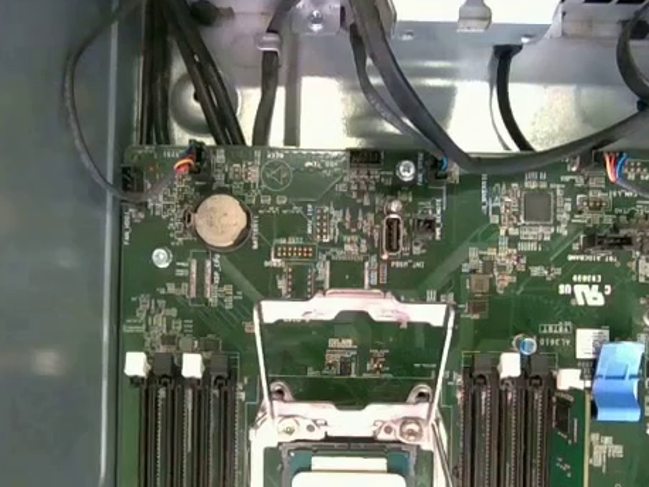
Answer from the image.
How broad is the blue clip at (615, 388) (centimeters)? My estimate is 1.7 cm.
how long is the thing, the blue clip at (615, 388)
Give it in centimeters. close to 3.0 cm
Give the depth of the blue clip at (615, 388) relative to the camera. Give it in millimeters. Depth: 215 mm.
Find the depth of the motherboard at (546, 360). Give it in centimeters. It's about 20.0 cm away.
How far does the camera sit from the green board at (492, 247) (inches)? Around 8.6 in.
